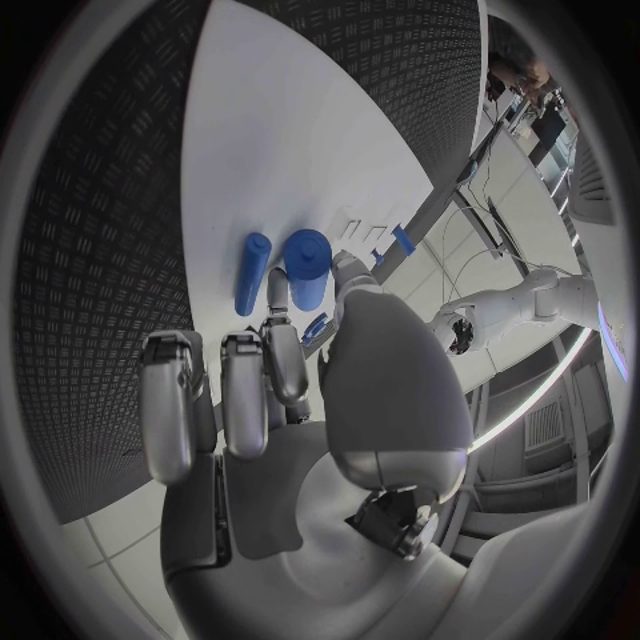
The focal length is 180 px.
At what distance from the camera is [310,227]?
124 mm

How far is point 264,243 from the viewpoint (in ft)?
0.294

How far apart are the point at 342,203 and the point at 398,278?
5.251ft

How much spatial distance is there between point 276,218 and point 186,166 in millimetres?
57

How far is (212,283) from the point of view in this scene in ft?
0.308

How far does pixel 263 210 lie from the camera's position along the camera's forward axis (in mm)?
84

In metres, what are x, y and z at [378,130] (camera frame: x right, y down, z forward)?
(0.040, -0.099, 0.089)

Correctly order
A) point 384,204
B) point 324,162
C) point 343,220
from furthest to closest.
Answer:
point 384,204
point 343,220
point 324,162

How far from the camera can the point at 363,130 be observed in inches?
3.28

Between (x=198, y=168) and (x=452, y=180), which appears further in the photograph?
(x=452, y=180)

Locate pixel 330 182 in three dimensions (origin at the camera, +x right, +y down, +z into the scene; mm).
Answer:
(8, -70, 102)

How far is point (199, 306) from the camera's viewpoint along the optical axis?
9.7 centimetres

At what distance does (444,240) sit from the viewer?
1.195 meters

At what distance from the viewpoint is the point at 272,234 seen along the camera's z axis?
10.3 centimetres

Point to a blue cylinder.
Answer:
(310, 267)

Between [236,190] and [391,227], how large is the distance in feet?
0.819

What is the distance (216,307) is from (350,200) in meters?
0.120

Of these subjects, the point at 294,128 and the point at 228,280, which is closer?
the point at 294,128
